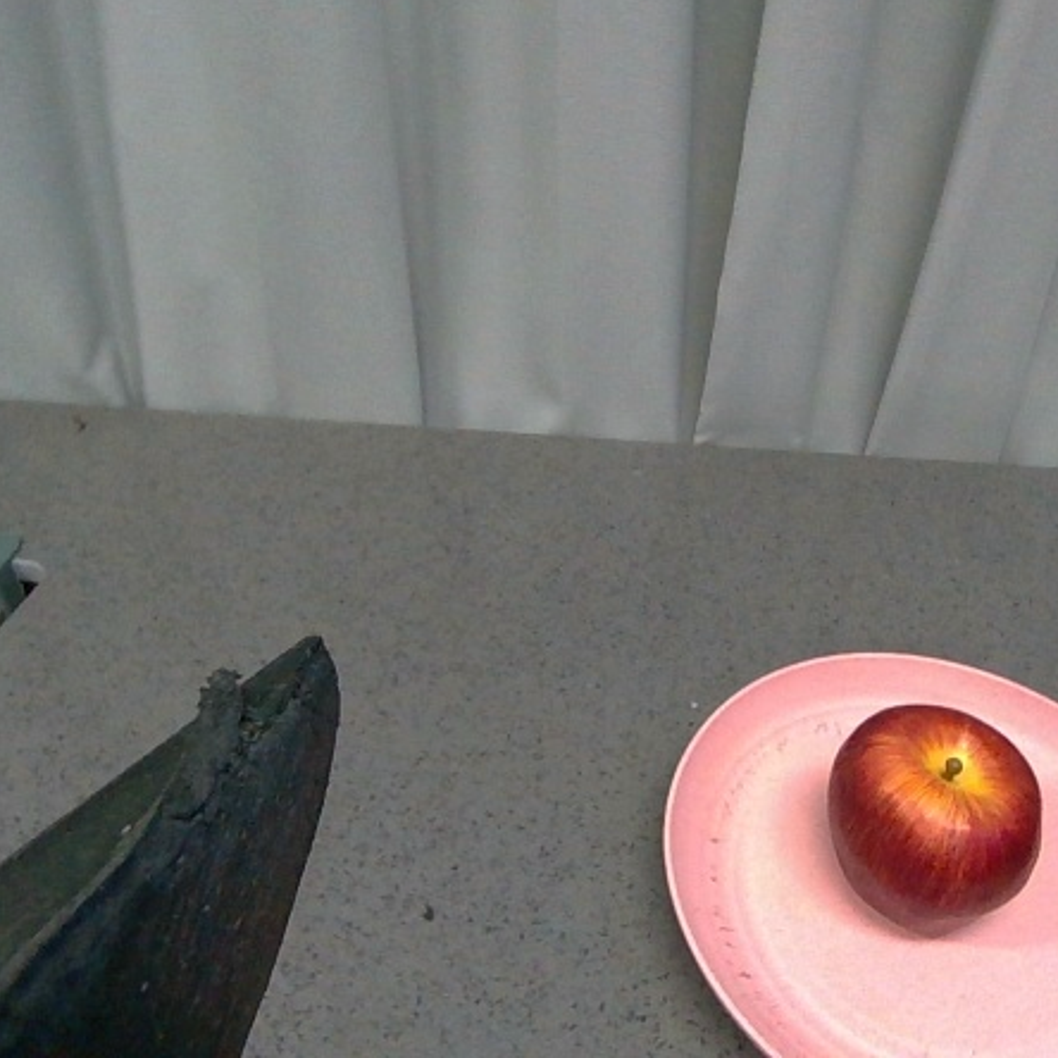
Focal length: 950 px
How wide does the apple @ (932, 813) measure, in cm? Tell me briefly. The span of the apple @ (932, 813) from edge to edge is 7.8 cm.
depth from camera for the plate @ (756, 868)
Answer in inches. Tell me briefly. The distance between the lens and the plate @ (756, 868) is 15.5 in.
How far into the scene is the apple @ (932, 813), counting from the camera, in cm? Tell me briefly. The range from the camera to the apple @ (932, 813) is 34.2 cm.
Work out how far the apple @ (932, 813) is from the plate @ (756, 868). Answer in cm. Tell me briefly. distance from the apple @ (932, 813) to the plate @ (756, 868) is roughly 8.6 cm
